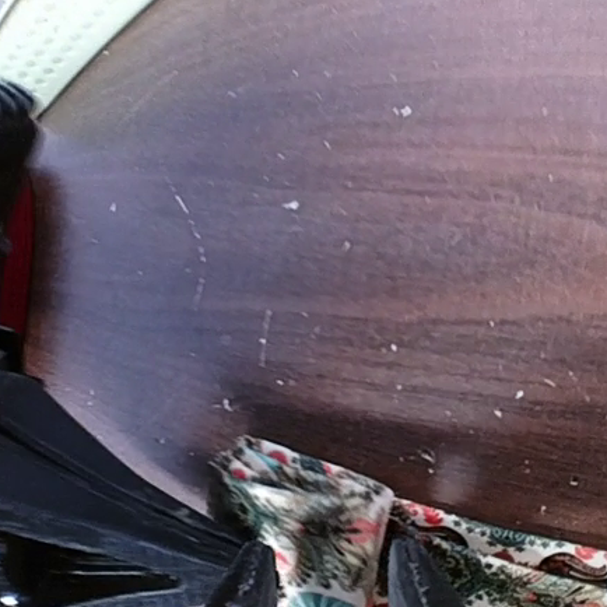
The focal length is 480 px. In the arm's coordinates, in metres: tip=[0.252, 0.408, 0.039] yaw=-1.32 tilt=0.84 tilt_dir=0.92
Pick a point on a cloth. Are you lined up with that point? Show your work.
Cloth: at (536, 590)
Where the gripper would land, going straight down: (331, 562)
Gap right in the picture ~ 0.039 m
Gap up in the picture ~ -0.010 m
Picture right, in the arm's axes = (cos(yaw), sin(yaw)) = (cos(-1.32), sin(-1.32)) = (0.248, -0.969)
Picture up, in the arm's axes = (-sin(yaw), cos(yaw)) = (0.969, 0.248)
Move = gap right * picture right + gap up * picture up = 0.039 * (0.248, -0.969) + (-0.010) * (0.969, 0.248) = (0.000, -0.040) m
New position = tip + move = (0.252, 0.408) + (0.000, -0.040) = (0.252, 0.368) m
Length of the move = sqrt(0.000**2 + (-0.040)**2) = 0.040 m
Lined up (within 0.02 m)? 0.040 >= 0.02, so no
